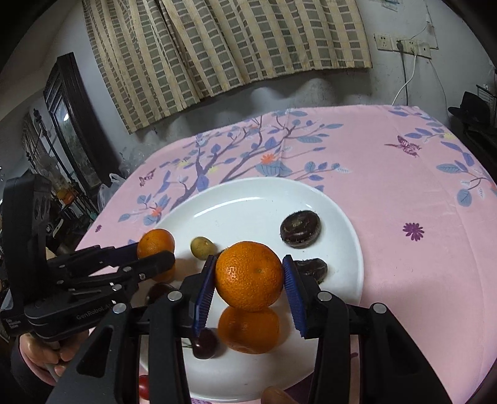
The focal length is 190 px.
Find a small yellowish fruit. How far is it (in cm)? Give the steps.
Position in the image: (202, 247)
Edges: (194, 256), (210, 240)
Span in pixels = sqrt((210 - 194)**2 + (256 - 240)**2) = 23 px
True span ~ 2.6 cm
Depth = focal length * true span / span in pixels = 190 * 2.6 / 23 = 21.5 cm
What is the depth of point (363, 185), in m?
0.22
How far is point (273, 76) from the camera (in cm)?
66.2
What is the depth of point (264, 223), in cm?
22.4
